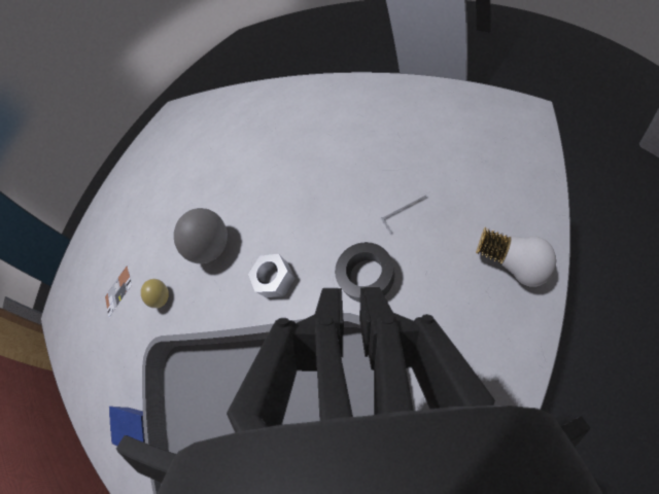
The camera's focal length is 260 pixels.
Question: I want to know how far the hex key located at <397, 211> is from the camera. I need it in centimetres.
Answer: 26.3 cm

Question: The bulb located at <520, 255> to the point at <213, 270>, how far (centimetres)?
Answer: 32.4 cm

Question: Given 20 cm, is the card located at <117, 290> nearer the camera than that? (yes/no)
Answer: no

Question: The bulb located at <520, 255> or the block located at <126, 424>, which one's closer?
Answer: the bulb

